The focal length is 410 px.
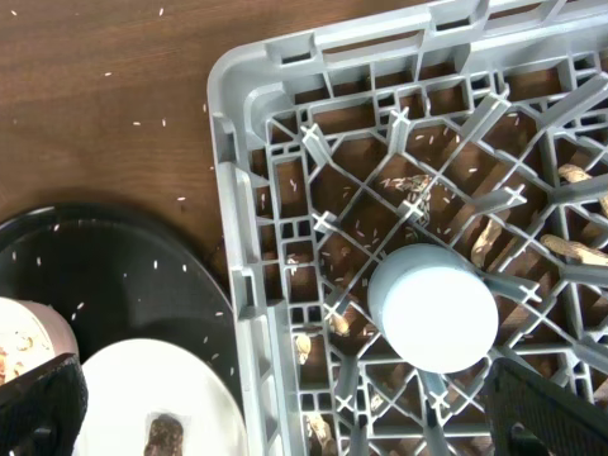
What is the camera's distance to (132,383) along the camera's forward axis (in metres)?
0.354

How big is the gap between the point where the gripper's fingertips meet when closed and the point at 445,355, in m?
0.145

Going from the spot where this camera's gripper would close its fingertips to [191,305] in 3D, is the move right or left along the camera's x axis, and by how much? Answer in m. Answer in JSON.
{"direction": "left", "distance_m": 0.091}

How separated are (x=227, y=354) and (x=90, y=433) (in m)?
0.156

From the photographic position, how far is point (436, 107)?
1.047 feet

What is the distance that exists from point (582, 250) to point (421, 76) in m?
0.164

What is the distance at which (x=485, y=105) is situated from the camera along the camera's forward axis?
24.1cm

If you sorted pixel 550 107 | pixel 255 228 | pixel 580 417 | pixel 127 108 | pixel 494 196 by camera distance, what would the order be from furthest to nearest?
pixel 127 108, pixel 550 107, pixel 255 228, pixel 494 196, pixel 580 417

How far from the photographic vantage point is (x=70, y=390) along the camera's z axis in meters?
0.087

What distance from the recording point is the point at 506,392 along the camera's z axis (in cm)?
8.9

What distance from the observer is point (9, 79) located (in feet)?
1.309

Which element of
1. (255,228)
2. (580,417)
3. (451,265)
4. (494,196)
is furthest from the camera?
(255,228)

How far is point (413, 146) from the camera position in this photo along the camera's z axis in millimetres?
323

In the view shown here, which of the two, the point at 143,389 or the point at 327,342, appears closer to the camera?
the point at 327,342

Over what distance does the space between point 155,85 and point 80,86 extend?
3.20 inches

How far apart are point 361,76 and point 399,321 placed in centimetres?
19.1

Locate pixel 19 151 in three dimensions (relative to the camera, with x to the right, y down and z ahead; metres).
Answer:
(-0.286, -0.077, 0.393)

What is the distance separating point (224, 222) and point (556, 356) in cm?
24.6

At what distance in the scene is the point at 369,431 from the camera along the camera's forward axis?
0.307 metres

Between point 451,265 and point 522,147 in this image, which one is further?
point 522,147

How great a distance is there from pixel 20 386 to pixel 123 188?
0.327 metres

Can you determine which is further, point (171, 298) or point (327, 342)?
point (171, 298)

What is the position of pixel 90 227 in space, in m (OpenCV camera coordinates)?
(-0.199, -0.001, 0.370)

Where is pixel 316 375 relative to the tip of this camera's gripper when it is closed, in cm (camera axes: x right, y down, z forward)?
(1.5, 8.2, 23.3)

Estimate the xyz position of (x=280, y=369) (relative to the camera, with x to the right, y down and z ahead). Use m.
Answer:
(-0.017, 0.098, 0.285)

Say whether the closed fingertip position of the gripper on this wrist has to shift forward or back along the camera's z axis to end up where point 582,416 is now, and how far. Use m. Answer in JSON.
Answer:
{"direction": "back", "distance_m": 0.025}

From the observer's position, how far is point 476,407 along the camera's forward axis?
0.981 feet
